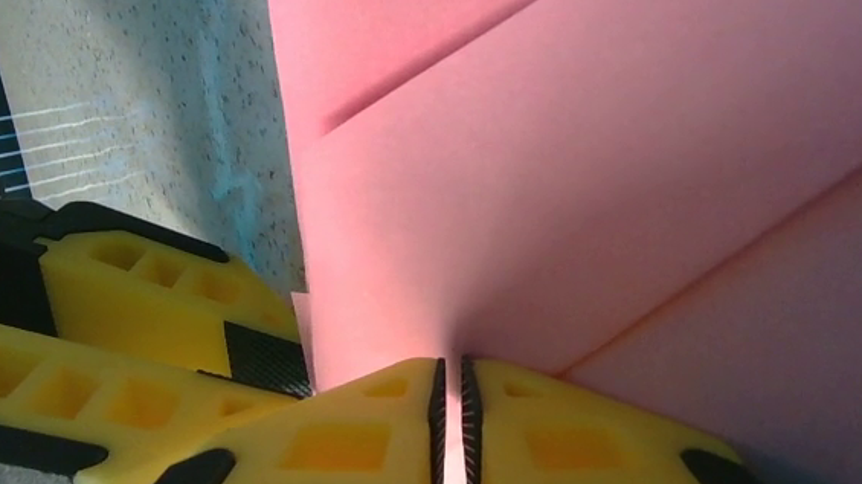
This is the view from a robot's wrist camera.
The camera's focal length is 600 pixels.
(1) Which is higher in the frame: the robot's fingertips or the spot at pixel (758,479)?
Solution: The robot's fingertips
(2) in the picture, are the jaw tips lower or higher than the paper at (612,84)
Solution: Lower
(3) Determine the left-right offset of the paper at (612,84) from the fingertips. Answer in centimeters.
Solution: Right: 1.7 cm
